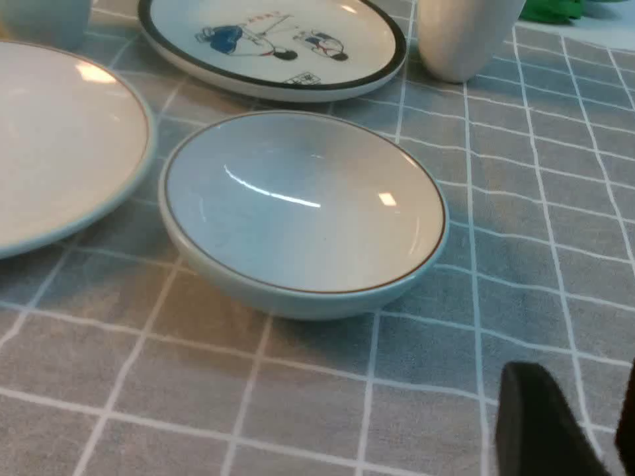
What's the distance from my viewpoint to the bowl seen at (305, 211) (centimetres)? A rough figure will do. Roughly 32 cm from the viewpoint.
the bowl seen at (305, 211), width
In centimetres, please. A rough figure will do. I'd say 13 cm.
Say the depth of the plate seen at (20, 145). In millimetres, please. Its depth is about 305 mm.
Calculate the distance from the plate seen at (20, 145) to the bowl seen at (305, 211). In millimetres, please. ~147 mm
